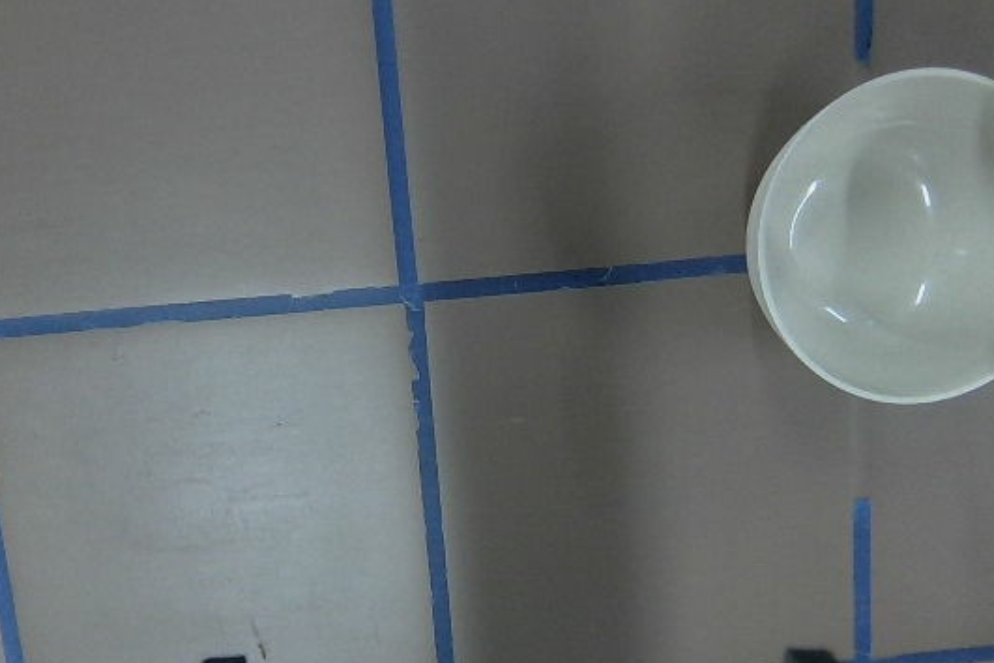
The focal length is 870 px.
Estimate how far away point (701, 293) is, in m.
0.465
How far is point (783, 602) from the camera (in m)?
0.495
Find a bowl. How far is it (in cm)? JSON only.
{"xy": [897, 235], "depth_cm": 46.1}
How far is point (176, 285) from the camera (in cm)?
45.5
